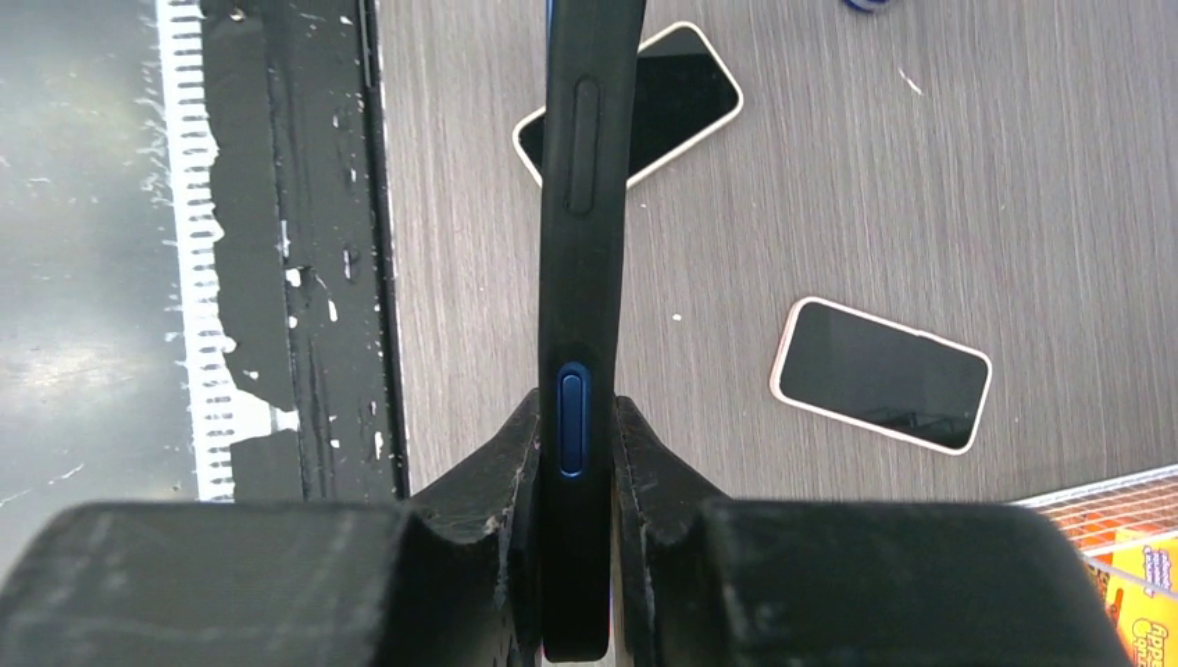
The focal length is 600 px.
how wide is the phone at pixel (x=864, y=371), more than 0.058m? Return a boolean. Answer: True
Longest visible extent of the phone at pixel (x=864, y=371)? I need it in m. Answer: I'd guess 0.153m.
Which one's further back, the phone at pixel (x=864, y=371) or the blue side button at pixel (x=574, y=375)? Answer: The phone is the more distant one.
